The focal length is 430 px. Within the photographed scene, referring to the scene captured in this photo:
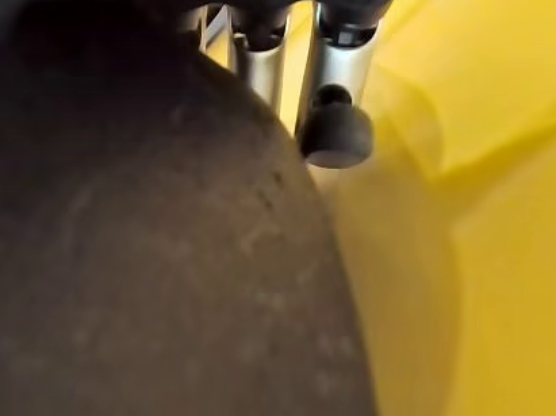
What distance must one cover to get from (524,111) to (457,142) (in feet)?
0.06

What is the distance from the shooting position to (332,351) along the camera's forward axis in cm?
6.3

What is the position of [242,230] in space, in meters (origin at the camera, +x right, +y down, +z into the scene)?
(-0.005, 0.003, 0.060)

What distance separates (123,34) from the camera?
0.06 metres

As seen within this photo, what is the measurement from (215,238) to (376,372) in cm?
9.4

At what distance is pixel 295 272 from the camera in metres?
0.06

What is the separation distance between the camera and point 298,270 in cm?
6.4

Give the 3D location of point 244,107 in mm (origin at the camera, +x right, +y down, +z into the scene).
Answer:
(-6, -16, 69)

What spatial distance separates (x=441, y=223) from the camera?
0.14 m

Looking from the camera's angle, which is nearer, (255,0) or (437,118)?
(255,0)

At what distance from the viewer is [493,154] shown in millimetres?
134

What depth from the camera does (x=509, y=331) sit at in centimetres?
11.1

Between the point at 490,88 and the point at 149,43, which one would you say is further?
the point at 490,88

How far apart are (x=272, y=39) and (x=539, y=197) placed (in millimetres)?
79

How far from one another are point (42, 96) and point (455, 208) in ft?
0.39

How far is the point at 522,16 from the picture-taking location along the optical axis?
13.8 centimetres

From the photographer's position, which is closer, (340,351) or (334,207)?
(340,351)

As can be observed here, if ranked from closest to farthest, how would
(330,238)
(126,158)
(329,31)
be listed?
(126,158)
(330,238)
(329,31)

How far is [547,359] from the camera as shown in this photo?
103mm

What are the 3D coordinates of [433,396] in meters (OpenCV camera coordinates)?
(0.040, 0.049, 0.118)

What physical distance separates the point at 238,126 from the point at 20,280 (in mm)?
38

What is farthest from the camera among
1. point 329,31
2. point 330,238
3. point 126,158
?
point 329,31

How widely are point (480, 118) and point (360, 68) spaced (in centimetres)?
4.9
